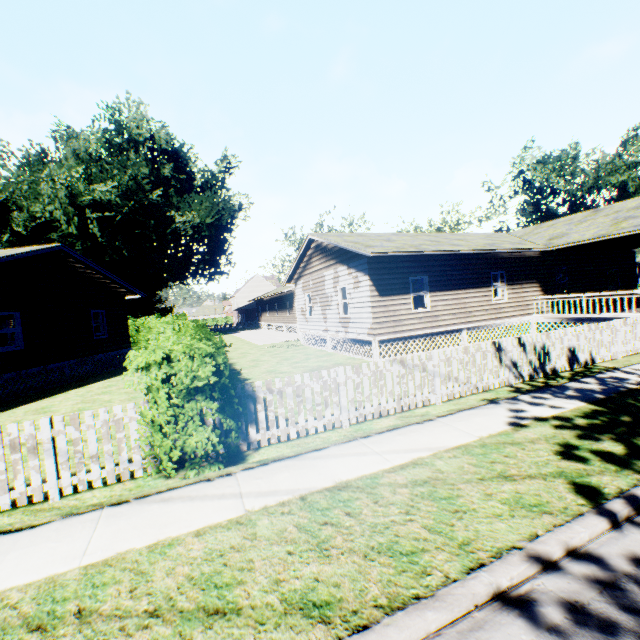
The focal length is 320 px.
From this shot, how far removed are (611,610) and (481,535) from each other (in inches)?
39.4

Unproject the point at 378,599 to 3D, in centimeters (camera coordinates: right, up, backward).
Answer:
(49, -235, -270)

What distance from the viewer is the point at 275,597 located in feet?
9.20

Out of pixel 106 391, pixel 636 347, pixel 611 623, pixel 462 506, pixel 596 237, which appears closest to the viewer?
pixel 611 623

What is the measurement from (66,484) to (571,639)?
6.35 meters

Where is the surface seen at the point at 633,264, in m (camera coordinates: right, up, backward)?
(20.51, 3.63, -20.94)

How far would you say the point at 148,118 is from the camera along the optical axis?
38094 mm

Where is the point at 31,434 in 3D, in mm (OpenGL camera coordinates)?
(-4328, -1718, -4801)

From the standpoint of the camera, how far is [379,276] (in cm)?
1375

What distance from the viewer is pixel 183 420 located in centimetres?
495

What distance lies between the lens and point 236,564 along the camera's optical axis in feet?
10.5

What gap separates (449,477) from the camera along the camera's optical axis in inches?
173

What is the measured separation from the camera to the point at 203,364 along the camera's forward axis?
5.11 m

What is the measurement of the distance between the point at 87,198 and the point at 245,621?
1466 inches

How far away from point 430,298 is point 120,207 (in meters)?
31.3

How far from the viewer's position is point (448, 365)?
25.5 ft

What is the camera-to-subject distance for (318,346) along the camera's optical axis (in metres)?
21.2

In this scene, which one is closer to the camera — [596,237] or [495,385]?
[495,385]

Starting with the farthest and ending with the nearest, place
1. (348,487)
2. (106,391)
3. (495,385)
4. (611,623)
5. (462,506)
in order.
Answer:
(106,391) > (495,385) > (348,487) > (462,506) > (611,623)

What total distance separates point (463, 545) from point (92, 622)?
3416 mm

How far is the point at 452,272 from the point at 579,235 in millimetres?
6261

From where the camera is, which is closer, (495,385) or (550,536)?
(550,536)

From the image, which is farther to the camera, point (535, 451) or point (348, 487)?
point (535, 451)
